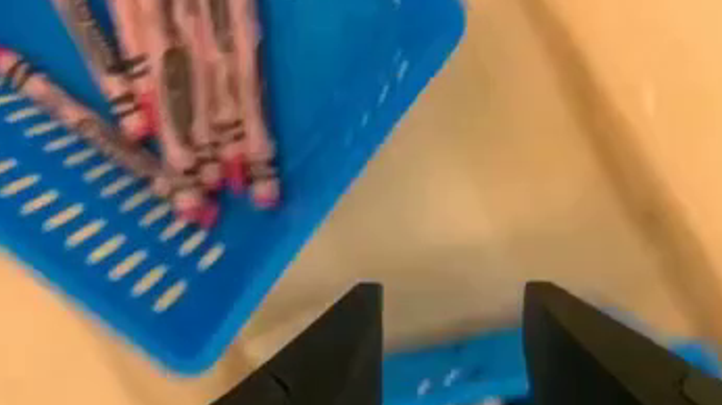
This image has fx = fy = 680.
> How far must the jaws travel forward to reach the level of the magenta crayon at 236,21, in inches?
The magenta crayon at 236,21: 4.0 inches.
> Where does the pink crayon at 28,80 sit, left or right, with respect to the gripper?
Should be left.
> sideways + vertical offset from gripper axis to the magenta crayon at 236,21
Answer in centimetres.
It's 5.7 centimetres to the left and 3.3 centimetres up in the gripper's frame.
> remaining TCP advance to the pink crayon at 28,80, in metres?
Still 0.106 metres.
